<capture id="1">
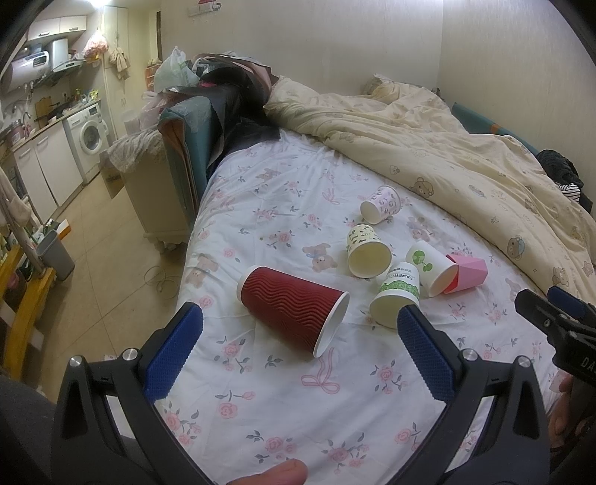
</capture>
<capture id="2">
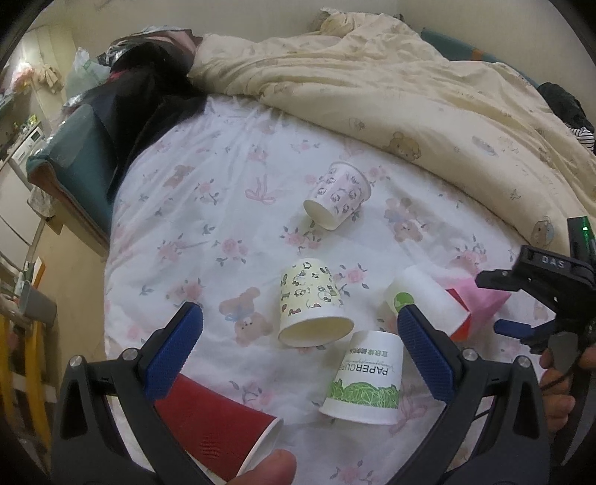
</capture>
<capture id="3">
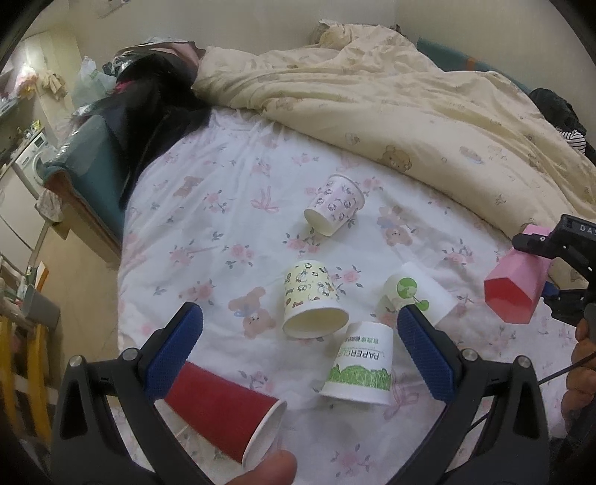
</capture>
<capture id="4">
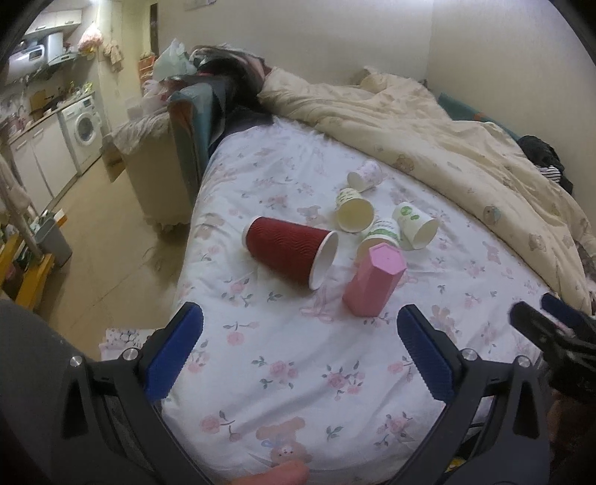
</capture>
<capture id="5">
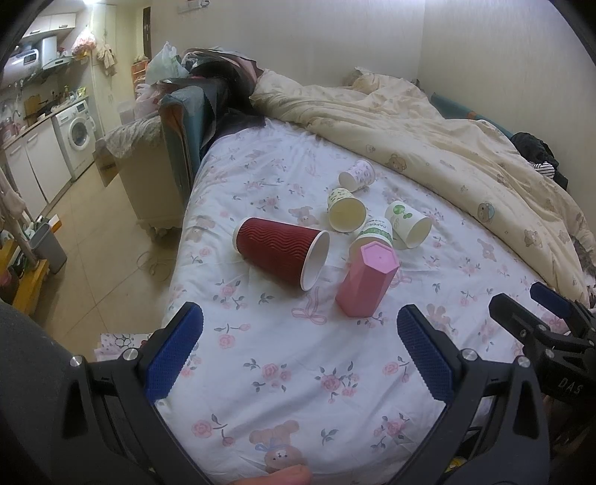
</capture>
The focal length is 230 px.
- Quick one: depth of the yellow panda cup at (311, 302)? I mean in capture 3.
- around 21.0 centimetres
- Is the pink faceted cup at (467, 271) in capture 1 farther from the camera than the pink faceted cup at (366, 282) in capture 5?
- yes
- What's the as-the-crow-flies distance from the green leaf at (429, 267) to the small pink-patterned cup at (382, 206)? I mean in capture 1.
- around 16.3 centimetres
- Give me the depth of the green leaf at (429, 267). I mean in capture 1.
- around 32.2 centimetres
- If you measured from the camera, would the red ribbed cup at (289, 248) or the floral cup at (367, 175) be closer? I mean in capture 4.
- the red ribbed cup
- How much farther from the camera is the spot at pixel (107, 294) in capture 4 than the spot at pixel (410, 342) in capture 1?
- 65.6 centimetres
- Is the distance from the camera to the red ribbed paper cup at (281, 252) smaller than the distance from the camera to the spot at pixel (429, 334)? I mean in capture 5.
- no
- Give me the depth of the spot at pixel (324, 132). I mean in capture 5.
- around 73.3 centimetres
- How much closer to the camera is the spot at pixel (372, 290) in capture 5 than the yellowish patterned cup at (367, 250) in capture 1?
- 6.7 centimetres
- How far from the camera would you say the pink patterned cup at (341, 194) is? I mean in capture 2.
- around 26.7 centimetres
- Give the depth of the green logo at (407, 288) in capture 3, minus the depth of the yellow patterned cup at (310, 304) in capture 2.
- 4.7 centimetres
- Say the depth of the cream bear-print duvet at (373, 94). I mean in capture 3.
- around 50.2 centimetres
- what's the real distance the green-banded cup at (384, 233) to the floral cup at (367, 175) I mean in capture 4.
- around 21.1 centimetres
